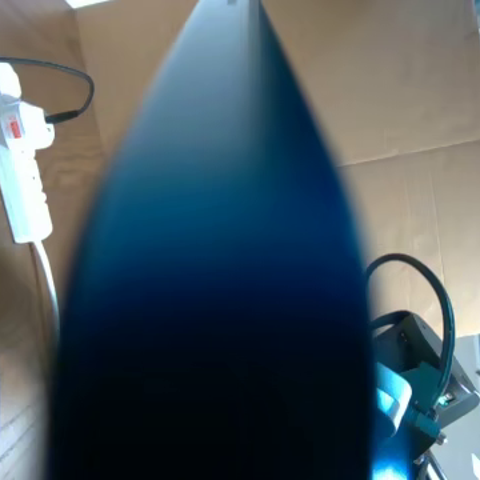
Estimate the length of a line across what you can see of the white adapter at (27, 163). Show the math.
Physical span ≈ 20.1 cm
Edge pixels: (0, 63), (47, 236)
Span in the image = sqrt((47 - 0)^2 + (236 - 63)^2) = 179 px
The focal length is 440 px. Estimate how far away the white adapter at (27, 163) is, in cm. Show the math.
Depth = focal length * physical span / span in the image = 440 * 20.1 / 179 = 49.4 cm
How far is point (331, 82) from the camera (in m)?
0.86
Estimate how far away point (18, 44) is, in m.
0.60
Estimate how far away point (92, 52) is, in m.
0.87
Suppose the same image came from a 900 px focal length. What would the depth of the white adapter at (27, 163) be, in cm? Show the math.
Depth = focal length * physical span / span in the image = 900 * 20.1 / 179 = 101.1 cm
